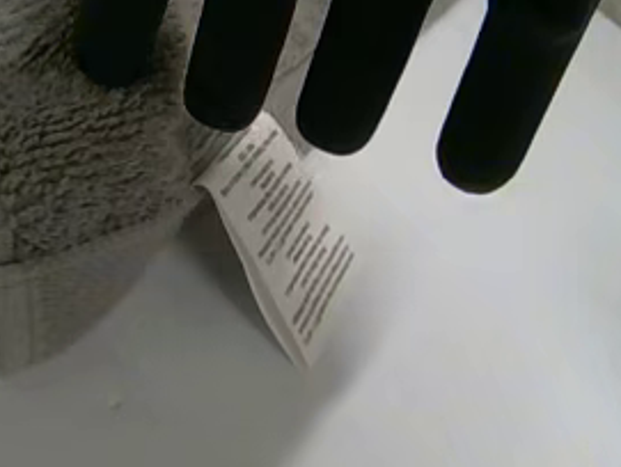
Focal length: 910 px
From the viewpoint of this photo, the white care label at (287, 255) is 19.6 centimetres away.
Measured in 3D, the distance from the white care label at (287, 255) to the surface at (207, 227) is 2.0 centimetres.
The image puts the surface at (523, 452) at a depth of 21.9 centimetres.
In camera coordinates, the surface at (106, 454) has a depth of 15.3 centimetres.
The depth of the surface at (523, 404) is 23.2 centimetres.
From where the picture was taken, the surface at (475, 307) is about 25.0 centimetres away.
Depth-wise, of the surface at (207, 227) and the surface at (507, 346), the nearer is the surface at (207, 227).
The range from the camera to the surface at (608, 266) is 31.4 centimetres.
